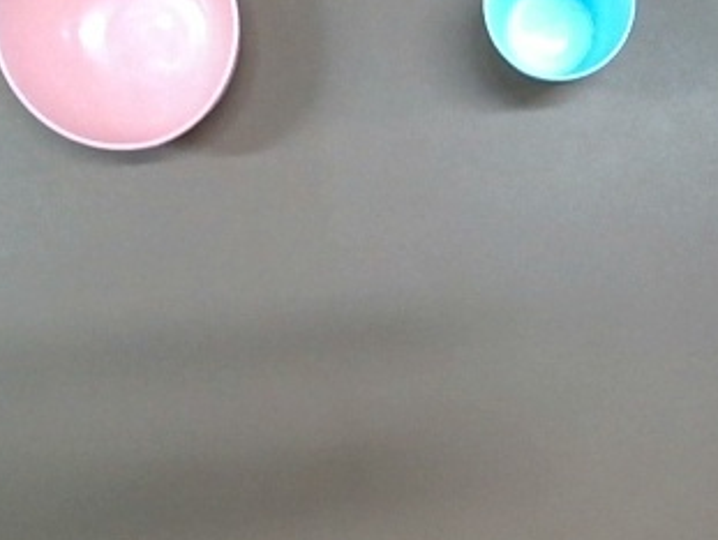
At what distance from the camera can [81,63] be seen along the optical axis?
1.833 ft

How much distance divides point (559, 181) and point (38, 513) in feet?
1.30

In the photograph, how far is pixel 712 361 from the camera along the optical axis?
530 mm

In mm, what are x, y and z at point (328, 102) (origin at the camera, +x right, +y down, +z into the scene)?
(-16, -100, 554)

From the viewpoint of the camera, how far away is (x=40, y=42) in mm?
547

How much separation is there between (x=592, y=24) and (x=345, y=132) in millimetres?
159

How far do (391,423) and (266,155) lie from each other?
182mm

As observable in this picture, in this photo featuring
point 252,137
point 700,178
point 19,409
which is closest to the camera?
point 700,178

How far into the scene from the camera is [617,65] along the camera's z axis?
0.53 m

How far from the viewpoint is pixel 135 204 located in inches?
22.69

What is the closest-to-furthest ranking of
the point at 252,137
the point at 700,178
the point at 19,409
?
the point at 700,178
the point at 252,137
the point at 19,409

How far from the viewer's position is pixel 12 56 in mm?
538

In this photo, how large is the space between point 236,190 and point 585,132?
8.46 inches

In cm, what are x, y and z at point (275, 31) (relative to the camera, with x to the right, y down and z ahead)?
(-4.7, -14.2, 55.5)

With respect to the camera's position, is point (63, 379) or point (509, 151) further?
point (63, 379)

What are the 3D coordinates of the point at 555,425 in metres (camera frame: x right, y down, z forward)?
(0.123, 0.098, 0.548)

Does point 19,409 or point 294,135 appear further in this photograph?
point 19,409

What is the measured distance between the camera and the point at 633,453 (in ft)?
1.78

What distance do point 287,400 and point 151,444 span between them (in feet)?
0.31

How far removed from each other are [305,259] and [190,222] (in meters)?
0.07

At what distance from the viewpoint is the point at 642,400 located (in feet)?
1.76

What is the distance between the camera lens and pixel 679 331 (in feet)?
1.74
